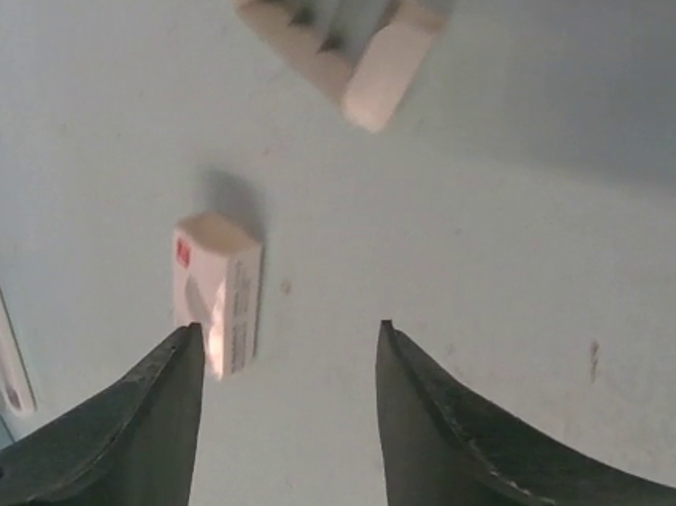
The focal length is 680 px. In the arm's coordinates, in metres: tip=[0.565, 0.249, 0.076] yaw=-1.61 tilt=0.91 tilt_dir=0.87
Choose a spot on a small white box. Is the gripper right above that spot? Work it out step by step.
Small white box: pixel (218, 254)
Spot straight below the gripper: (439, 268)
Gap right in the picture ≈ -0.073 m
Gap up in the picture ≈ -0.011 m (measured in the arm's xy plane; from this camera angle, the point appears above the landing spot)
Picture right, in the arm's axes = (cos(yaw), sin(yaw)) = (cos(-1.61), sin(-1.61)) = (-0.039, -0.999)
Picture up, in the arm's axes = (-sin(yaw), cos(yaw)) = (0.999, -0.039)
Move = gap right · picture right + gap up · picture up = -0.073 · (-0.039, -0.999) + (-0.011) · (0.999, -0.039) = (-0.008, 0.073) m
Goal = tip + move = (0.565, 0.249) + (-0.008, 0.073) = (0.557, 0.322) m
Distance to move = √((-0.008)² + 0.073²) = 0.073 m
Lined up (within 0.02 m)? 0.073 ≥ 0.02, so no
